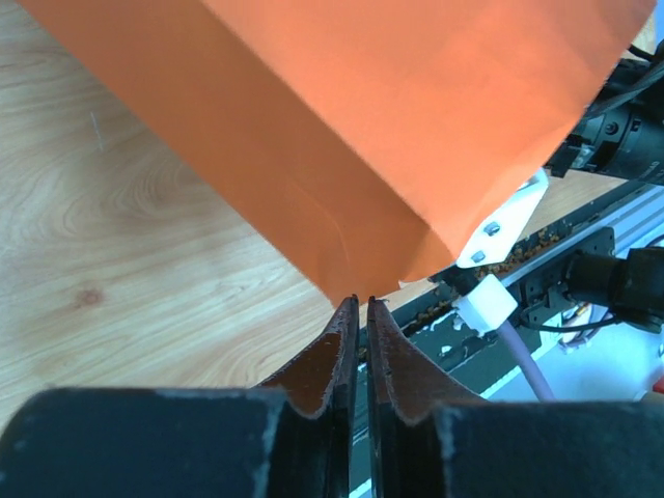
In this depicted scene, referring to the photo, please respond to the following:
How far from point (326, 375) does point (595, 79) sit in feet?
0.405

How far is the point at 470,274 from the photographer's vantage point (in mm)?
184

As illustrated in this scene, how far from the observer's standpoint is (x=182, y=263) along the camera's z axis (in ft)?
1.058

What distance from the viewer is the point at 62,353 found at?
0.964 ft

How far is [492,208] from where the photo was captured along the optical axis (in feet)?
0.421

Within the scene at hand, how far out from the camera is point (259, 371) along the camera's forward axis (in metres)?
0.364

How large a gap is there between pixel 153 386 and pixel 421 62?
0.965 feet

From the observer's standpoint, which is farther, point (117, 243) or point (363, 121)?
point (117, 243)

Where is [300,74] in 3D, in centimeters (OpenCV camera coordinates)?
(-0.8, -4.4, 11.4)

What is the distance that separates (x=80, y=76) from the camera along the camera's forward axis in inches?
10.95

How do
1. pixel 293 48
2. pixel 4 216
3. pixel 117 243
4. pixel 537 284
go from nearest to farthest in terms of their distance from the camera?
pixel 293 48, pixel 4 216, pixel 117 243, pixel 537 284

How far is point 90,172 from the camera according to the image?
0.944 ft

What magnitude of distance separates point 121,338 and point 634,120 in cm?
32.3

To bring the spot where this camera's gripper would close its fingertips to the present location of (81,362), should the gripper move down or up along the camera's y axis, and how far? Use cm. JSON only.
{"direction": "down", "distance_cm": 5.5}

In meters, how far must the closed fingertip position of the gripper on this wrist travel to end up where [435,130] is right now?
0.061

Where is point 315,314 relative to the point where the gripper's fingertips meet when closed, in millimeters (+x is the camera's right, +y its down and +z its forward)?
(-23, 37, 234)

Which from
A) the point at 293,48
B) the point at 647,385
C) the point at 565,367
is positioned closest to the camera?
the point at 293,48

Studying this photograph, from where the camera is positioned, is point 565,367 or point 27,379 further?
point 565,367

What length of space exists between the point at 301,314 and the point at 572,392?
18.29 inches

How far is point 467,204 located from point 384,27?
0.053 m

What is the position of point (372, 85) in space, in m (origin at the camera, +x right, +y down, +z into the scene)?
(0.011, -0.043, 0.117)

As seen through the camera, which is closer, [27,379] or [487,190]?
[487,190]

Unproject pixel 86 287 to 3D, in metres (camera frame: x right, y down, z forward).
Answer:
(-0.155, 0.025, 0.295)

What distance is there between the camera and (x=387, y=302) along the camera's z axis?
419mm

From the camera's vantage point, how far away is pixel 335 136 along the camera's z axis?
0.115 meters

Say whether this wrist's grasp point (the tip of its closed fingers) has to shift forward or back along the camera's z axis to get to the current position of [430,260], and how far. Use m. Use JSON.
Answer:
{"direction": "back", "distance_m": 0.024}

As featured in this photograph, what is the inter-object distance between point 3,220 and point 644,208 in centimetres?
77.0
